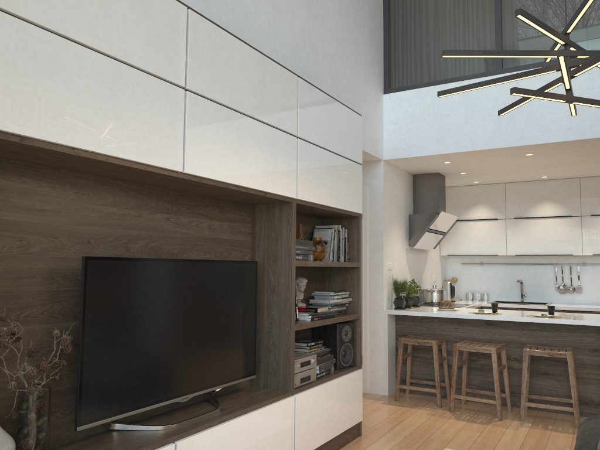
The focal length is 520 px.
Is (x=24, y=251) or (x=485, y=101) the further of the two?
(x=485, y=101)

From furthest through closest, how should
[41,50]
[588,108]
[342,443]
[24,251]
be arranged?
[588,108] > [342,443] > [24,251] > [41,50]

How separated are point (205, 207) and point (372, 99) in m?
2.83

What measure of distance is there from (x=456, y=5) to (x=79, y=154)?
449 cm

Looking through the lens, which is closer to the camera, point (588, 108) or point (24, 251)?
point (24, 251)

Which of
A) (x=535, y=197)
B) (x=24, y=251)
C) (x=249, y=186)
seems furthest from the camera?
(x=535, y=197)

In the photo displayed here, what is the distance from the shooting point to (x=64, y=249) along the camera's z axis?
7.19 feet

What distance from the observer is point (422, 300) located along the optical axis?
6.41m

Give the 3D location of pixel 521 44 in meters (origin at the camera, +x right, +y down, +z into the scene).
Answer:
(2.07, -1.68, 4.85)

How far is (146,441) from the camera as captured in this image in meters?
2.20

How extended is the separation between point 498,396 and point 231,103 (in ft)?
11.1

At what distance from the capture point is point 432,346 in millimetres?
5238

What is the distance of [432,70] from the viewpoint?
5.28 meters

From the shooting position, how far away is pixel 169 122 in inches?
90.0

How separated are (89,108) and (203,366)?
4.71 feet

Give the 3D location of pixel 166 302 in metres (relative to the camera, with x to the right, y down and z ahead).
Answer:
(-0.64, 0.37, 2.51)

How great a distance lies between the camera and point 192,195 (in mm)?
2885

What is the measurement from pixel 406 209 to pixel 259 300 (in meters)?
3.19

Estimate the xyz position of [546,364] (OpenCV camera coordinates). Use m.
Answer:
(2.23, 1.26, 4.70)

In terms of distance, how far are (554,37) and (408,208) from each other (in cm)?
394

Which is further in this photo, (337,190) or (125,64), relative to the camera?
(337,190)

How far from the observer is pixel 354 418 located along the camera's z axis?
3.82 m

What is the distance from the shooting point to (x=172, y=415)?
2.60 meters
